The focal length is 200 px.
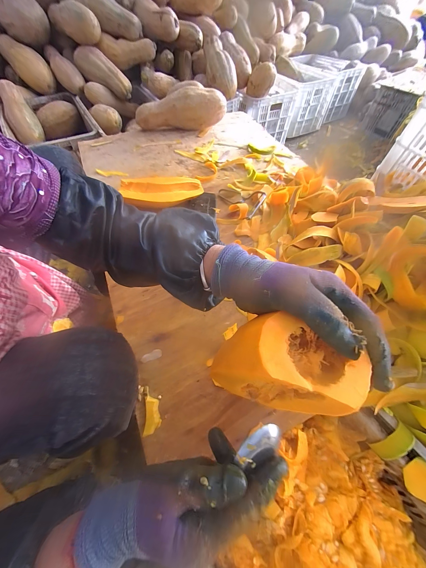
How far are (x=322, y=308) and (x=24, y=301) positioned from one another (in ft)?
1.187

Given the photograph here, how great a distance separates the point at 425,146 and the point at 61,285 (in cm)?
95.1

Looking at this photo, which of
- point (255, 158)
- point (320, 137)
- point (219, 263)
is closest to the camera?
point (219, 263)

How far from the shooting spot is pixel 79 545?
17.0 cm

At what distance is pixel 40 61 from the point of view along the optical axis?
95.3 cm

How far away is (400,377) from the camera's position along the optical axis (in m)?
0.351

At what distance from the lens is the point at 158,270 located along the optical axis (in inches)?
8.97

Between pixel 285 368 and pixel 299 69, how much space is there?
1.886 meters

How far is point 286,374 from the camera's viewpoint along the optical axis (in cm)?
15.0

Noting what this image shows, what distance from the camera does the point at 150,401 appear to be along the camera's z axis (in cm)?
36.5

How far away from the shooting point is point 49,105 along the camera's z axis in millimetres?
993

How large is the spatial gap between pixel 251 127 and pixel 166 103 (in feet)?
1.316

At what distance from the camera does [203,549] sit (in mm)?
152

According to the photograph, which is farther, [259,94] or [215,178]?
[259,94]

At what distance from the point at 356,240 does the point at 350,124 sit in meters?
1.741

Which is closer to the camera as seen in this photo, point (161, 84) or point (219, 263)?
point (219, 263)

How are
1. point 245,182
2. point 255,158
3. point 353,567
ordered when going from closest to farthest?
point 353,567 < point 245,182 < point 255,158

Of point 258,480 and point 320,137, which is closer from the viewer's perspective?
point 258,480

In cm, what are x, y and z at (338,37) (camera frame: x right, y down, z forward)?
(86.0, -169.5, 140.5)

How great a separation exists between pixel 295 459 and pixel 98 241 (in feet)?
1.362

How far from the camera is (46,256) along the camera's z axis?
476 mm

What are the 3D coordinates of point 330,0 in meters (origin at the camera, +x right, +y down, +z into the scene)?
(0.769, -1.857, 1.340)

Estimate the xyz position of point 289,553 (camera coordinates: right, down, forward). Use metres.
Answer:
(0.110, 0.391, 0.297)
